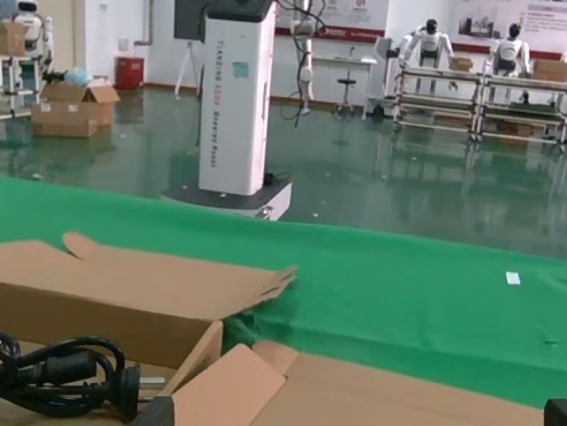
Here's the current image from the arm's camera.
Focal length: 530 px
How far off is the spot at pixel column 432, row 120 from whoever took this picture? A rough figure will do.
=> The camera sees the spot at pixel column 432, row 120 at a depth of 6.12 m.
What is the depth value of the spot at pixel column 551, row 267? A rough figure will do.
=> The scene depth at the spot at pixel column 551, row 267 is 0.71 m.
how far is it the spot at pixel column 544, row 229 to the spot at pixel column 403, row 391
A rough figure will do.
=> The distance of the spot at pixel column 544, row 229 from the spot at pixel column 403, row 391 is about 3.23 m.
